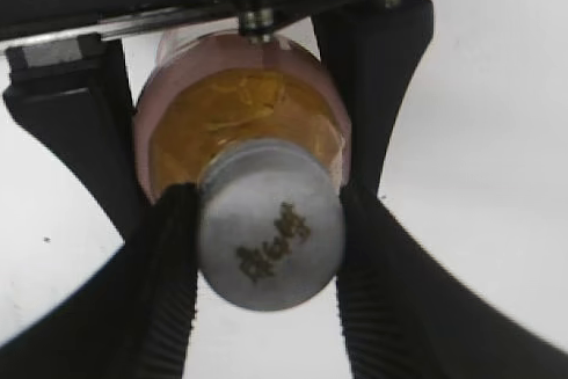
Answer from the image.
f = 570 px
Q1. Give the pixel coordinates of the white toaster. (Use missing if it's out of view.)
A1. missing

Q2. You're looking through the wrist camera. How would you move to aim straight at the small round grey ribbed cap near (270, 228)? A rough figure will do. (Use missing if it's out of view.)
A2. Left by 0 centimeters, then up by 1 centimeter

